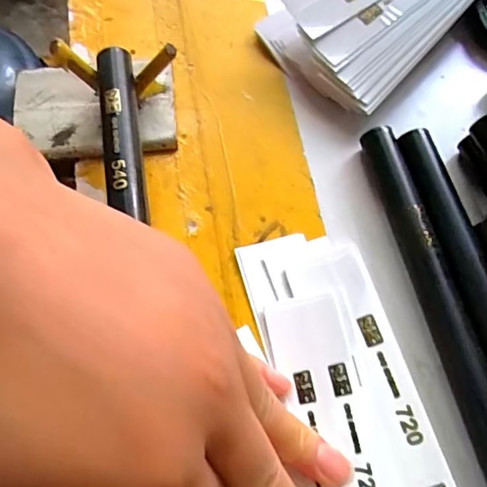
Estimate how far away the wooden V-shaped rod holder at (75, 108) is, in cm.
23.9
